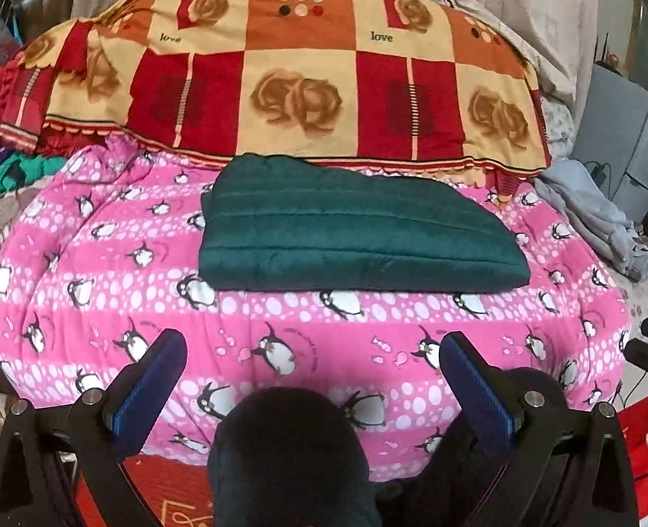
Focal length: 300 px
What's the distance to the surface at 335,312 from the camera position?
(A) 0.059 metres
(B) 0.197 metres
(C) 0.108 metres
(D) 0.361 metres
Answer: D
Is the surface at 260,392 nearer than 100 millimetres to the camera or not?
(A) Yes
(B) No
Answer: B
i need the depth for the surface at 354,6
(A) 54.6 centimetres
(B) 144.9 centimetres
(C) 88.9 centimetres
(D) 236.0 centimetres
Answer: A
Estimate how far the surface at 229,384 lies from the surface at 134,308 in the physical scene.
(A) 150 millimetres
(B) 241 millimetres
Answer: A
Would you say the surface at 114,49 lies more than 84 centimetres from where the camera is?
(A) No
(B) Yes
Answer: A
